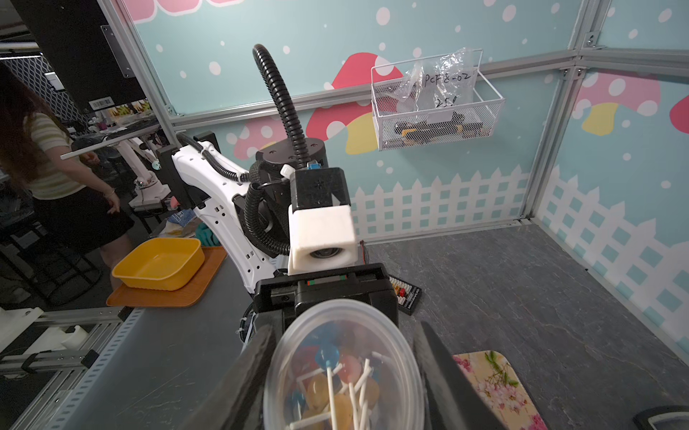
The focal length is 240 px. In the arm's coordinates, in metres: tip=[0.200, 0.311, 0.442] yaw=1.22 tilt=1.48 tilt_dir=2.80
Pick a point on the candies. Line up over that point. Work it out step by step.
Candies: pixel (334, 380)
Spot straight below the gripper: (340, 345)
Error right in the image ≈ -0.003 m
Error up in the image ≈ -0.011 m
Image right, in the arm's axes = (cos(yaw), sin(yaw)) = (cos(1.22), sin(1.22)) = (0.344, 0.939)
Image up, in the arm's axes = (-sin(yaw), cos(yaw)) = (-0.939, 0.344)
Move = error right * image right + error up * image up = -0.003 * (0.344, 0.939) + (-0.011) * (-0.939, 0.344) = (0.009, -0.007) m
New position = tip + move = (0.200, 0.311) + (0.009, -0.007) = (0.209, 0.304) m
Distance to move = sqrt(0.009^2 + (-0.007)^2) = 0.011 m
Lined up before the move (within 0.02 m)? 0.011 < 0.02, so yes
